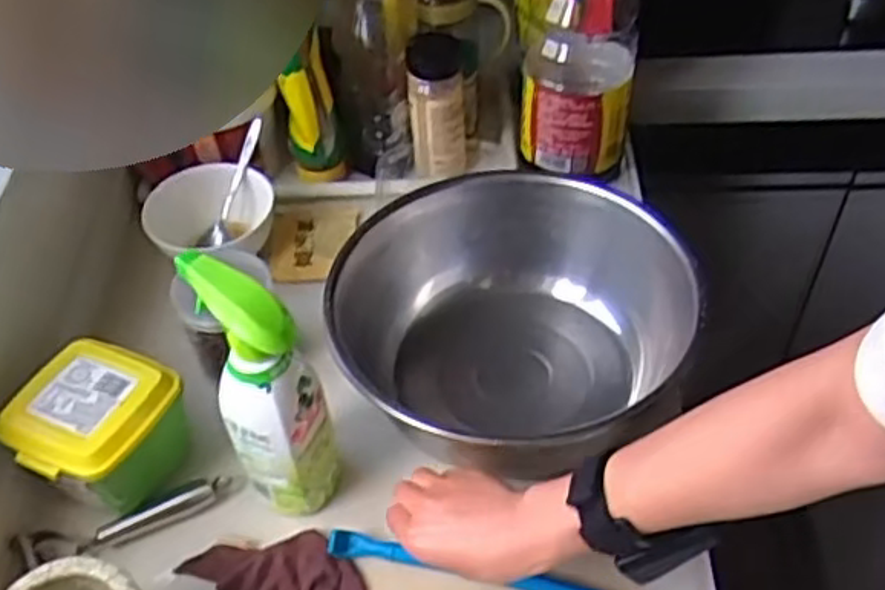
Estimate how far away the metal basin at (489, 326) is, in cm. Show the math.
Edges: (323, 316), (703, 316)
True size ≈ 34.5 cm
Apparent size = 703 − 323 = 380 px
Focal length ≈ 900 px
Depth = focal length × true size / apparent size = 900 × 34.5 / 380 = 81.7 cm
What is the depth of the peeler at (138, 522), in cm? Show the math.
Edges: (18, 554), (231, 488)
True size ≈ 18.7 cm
Apparent size = √((231 − 18)² + (554 − 488)²) = 223 px
Depth = focal length × true size / apparent size = 900 × 18.7 / 223 = 75.5 cm
